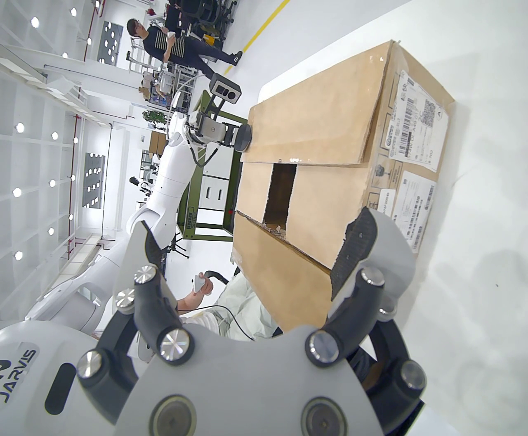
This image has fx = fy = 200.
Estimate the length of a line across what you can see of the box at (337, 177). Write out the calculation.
Actual span: about 44.6 cm
Edge pixels: (234, 254), (449, 95)
Span in the image = sqrt((449 - 234)^2 + (254 - 95)^2) = 267 px
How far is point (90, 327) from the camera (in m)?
0.41
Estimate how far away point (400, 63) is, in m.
0.17
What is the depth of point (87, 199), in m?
6.02
